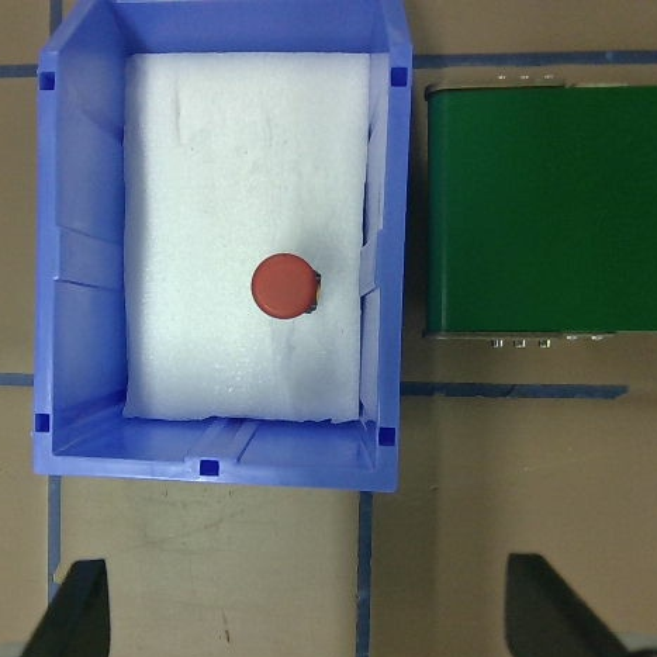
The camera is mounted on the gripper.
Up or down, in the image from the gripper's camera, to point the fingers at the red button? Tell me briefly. The gripper should go up.
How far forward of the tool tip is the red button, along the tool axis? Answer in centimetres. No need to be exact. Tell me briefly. About 22 cm, forward only.
